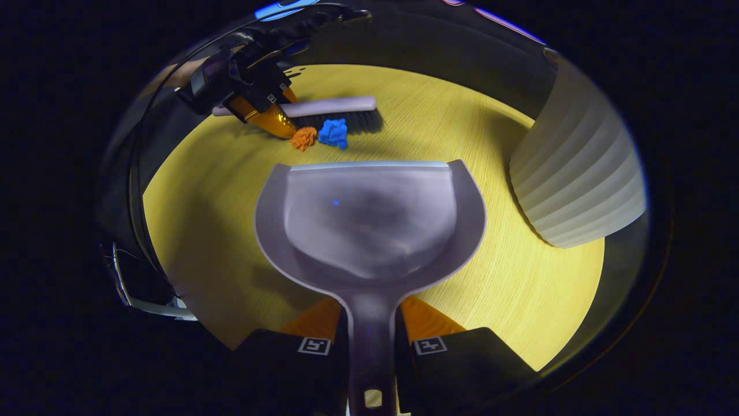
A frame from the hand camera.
depth of the dustpan @ <369, 219> -> 162 mm
Of the surface at <454, 171> and the surface at <314, 148>, which one is farther from the camera? -> the surface at <314, 148>
what is distance of the surface at <212, 223> to the camera -> 175 mm
Give the 3D distance separating the surface at <454, 171> and the dustpan @ <369, 219>. -> 99 mm
Verify: the surface at <270, 279> has smaller depth from the camera than the surface at <332, 113>. -> yes
